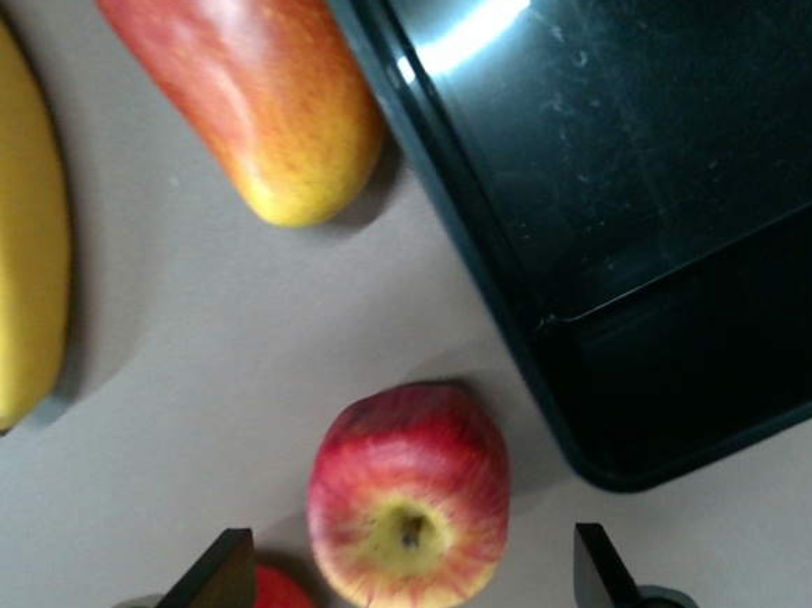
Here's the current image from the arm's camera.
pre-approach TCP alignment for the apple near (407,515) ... left by 0.003 metres and up by 0.008 metres
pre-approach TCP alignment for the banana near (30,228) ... left by 0.133 metres and up by 0.096 metres
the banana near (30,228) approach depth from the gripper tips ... 0.027 metres
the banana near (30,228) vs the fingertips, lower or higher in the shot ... higher
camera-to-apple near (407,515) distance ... 0.161 metres
